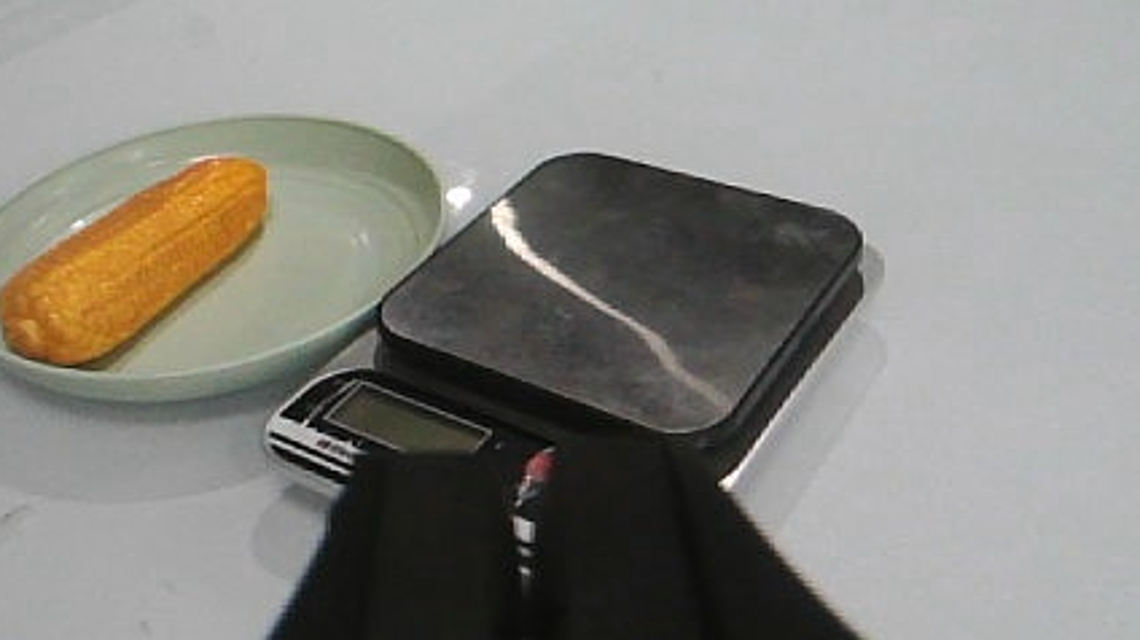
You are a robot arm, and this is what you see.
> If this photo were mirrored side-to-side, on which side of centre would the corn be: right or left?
Right
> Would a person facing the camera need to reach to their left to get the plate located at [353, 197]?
No
